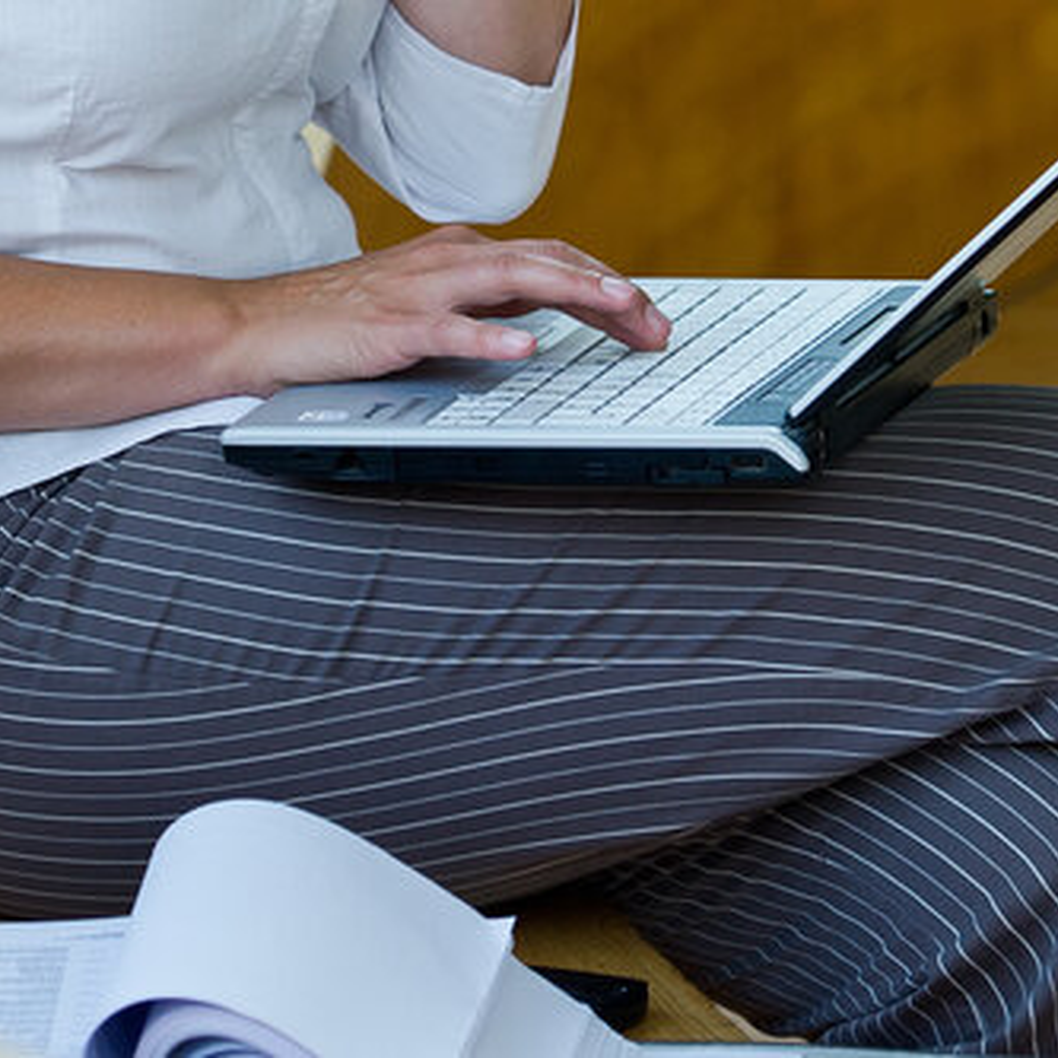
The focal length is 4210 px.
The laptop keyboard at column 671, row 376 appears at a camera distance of 1.58 meters.
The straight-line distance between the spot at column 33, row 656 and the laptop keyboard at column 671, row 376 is 0.26 meters.
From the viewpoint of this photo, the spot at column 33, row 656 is 1.58 meters away.
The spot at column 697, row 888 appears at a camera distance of 1.60 meters.
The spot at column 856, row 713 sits 1.52 meters from the camera.
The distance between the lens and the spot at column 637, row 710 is 1.53 meters.
